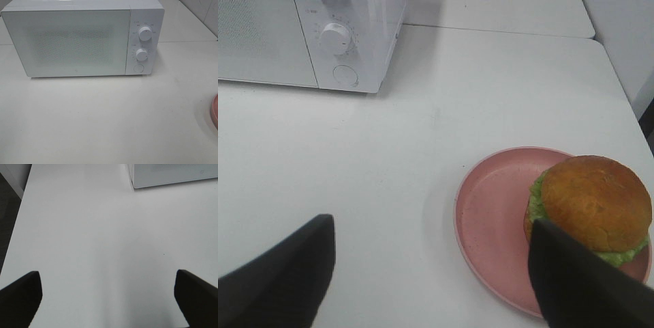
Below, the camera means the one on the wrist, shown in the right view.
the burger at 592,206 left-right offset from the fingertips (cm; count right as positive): 14.0
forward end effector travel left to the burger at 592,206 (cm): 15.9
